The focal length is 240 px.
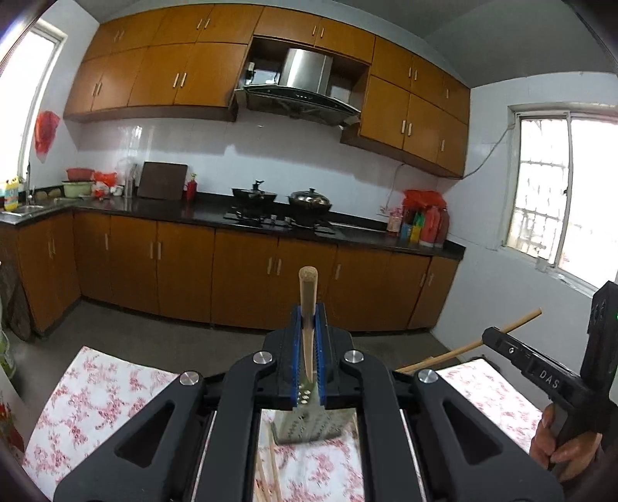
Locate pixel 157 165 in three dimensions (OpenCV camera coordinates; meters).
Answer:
(-1.209, -0.687, 1.544)

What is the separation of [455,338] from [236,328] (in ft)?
5.913

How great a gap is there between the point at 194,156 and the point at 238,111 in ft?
1.678

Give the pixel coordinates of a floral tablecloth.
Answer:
(97, 390)

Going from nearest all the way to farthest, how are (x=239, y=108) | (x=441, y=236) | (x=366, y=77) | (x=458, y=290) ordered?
(x=366, y=77)
(x=239, y=108)
(x=458, y=290)
(x=441, y=236)

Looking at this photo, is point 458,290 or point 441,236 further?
point 441,236

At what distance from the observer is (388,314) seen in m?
1.750

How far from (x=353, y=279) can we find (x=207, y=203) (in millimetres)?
1249

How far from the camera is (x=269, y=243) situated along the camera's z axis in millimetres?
1398

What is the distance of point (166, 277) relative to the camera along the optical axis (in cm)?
131.6

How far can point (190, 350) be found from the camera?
125.1 centimetres

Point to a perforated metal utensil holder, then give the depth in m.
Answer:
[309,423], 0.303 m

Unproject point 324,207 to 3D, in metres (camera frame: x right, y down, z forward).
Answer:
(0.110, -0.302, 1.617)

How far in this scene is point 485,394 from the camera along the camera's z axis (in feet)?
1.495

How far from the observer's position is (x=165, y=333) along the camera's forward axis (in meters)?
1.313

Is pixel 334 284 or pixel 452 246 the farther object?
pixel 452 246

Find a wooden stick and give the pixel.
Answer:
(308, 305)

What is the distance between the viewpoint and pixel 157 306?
1361 mm

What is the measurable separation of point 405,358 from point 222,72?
2.418 m

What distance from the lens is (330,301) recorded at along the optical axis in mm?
1603
